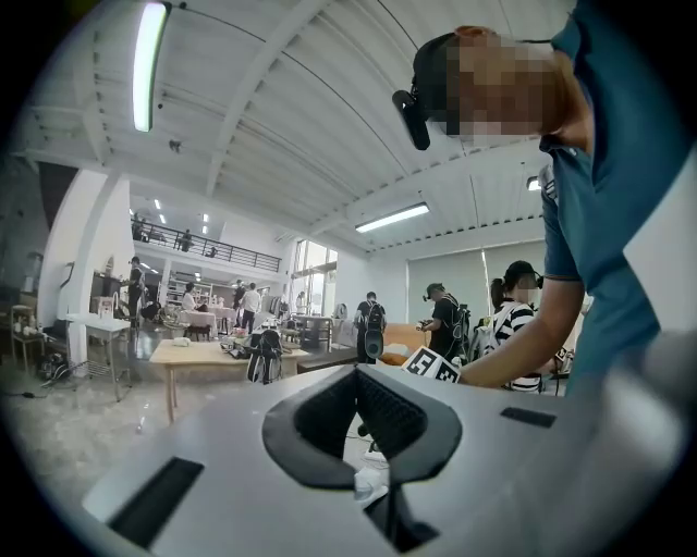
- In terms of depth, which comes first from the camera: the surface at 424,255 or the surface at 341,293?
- the surface at 424,255
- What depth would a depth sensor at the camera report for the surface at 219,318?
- 3.46 m
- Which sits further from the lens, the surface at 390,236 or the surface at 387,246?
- the surface at 387,246
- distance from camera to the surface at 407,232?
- 3.23 m
